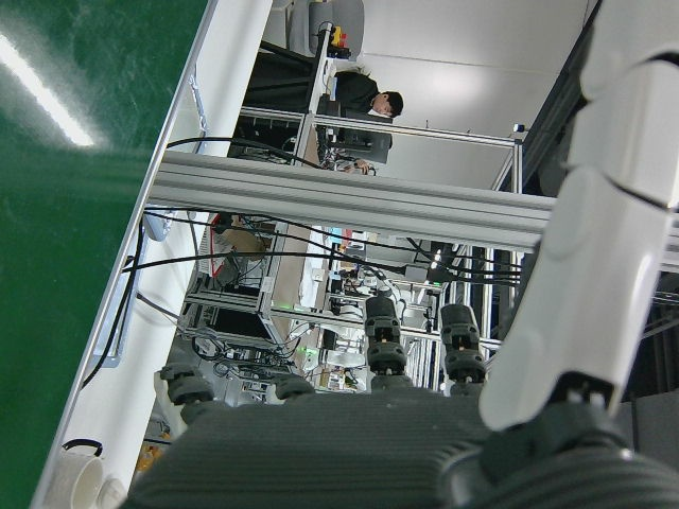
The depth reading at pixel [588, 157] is 9.0cm.
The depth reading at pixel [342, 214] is 55.9cm.
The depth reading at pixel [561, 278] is 8.5cm.
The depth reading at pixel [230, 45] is 135.7cm.
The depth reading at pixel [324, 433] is 9.5cm.
